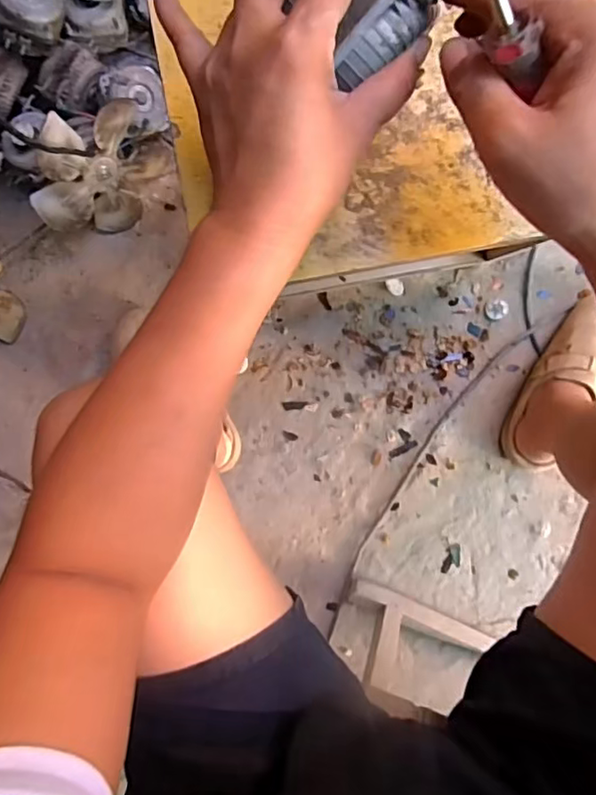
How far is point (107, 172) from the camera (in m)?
0.728
